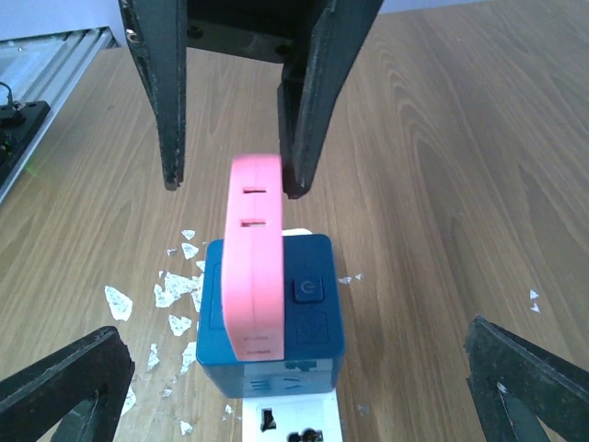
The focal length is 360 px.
**From where the camera stands, is the blue cube socket located at 317,276 or the spot at 179,45 closer?**
spot at 179,45

**From the camera's point of view, which is nearer: the spot at 379,23 or the spot at 520,421?**
spot at 520,421

**Any idea how far the spot at 197,229 is from the blue cube socket located at 317,276? Report lengths in cm.**
17.2

